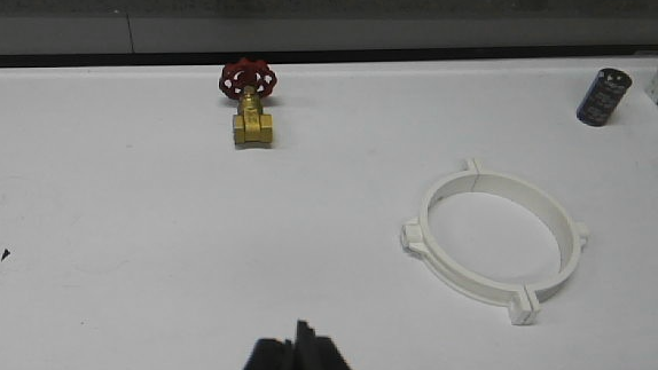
If you number the objects in this photo along a horizontal line so that the brass fitting at (251,123) gets a larger number than the small black cylinder at (610,85), do you start counting from the right or left? Right
In this photo, which edge of the brass fitting at (251,123) faces toward the small black cylinder at (610,85): right or left? Right
